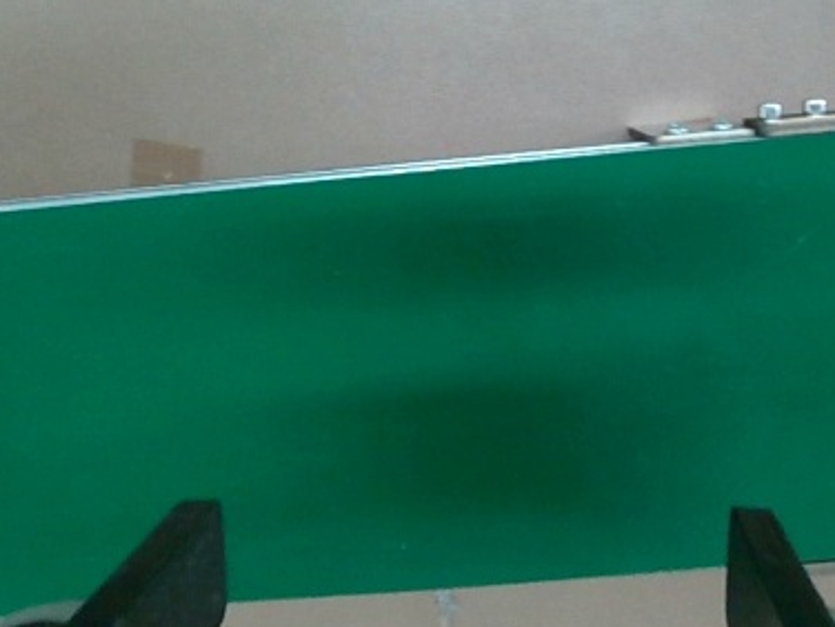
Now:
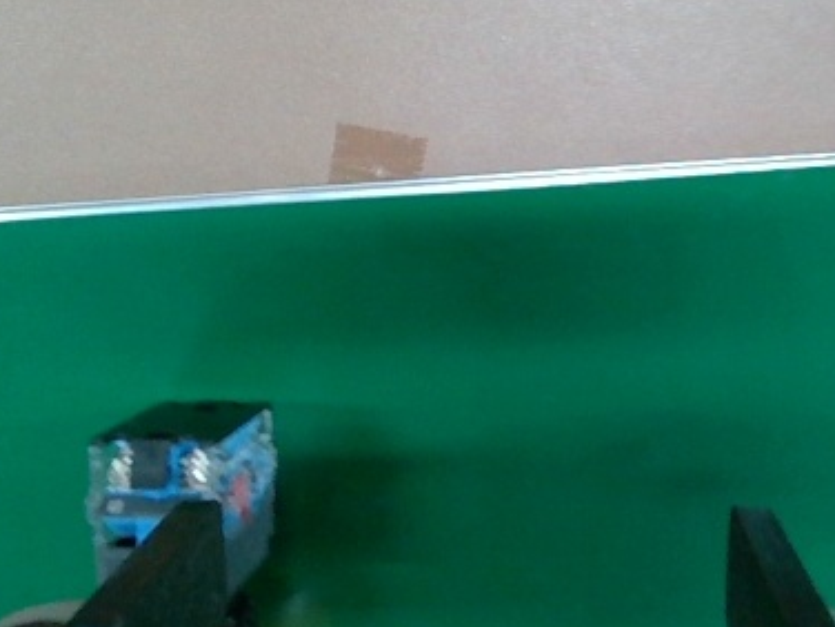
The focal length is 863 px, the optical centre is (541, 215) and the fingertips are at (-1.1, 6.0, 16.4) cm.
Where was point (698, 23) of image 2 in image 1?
[404, 54]
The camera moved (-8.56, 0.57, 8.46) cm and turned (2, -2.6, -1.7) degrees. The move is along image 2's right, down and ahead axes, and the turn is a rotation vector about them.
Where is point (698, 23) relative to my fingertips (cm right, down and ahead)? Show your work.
Match in image 1: (404, 54)
Lens distortion: small
Without the rotation = (404, 54) rotated by (-2, 2.6, 1.7) degrees = (449, 82)
Parallax in x = 449 − 698 = -249 px
Pixels from centre = 449 − 541 = -92 px
Depth = (focal length × move right − pixels from centre × move ahead) ÷ parallax = (863 × (-8.56) − (-92) × 8.46) ÷ (-249) = (-7387.28 − (-778.32)) ÷ (-249) = -6608.96 ÷ (-249) = 26.5 cm
Right of the camera = (x − centre x) × depth ÷ focal length = (698 − 541) × 26.5 ÷ 863 = 4.8 cm
Down from the camera = (y − centre y) × depth ÷ focal length = (23 − 215) × 26.5 ÷ 863 = -5.9 cm
Offset = (right, down, depth) − fingertips = (4.8, -5.9, 26.5) − (-1.1, 6.0, 16.4) = (5.9, -11.9, 10.1) cm
Between the fingers? no
